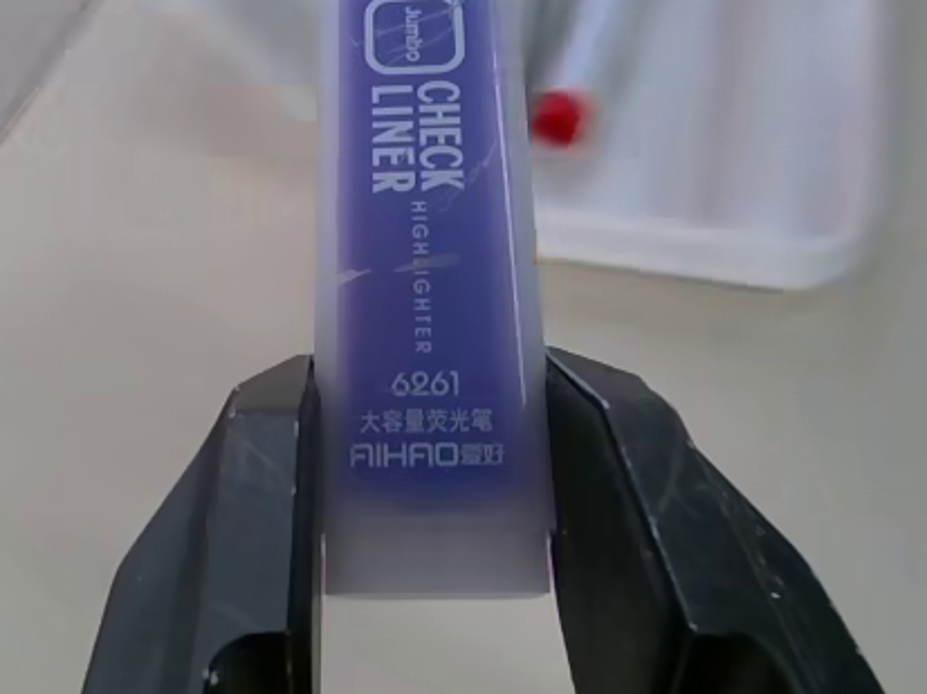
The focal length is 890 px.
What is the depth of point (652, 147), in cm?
22.3
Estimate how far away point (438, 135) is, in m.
0.094
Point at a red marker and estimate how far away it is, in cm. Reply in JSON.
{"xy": [584, 72], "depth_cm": 22.7}
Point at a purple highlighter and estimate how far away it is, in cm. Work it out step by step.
Pixel: (429, 304)
Edges: (323, 201), (531, 191)
Size in pixels = sqrt((531 - 323)^2 + (201 - 191)^2) = 208 px
Physical size: about 2.2 cm
Distance from the camera = focal length * physical size / size in pixels = 890 * 2.2 / 208 = 9.4 cm
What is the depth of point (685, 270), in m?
0.205
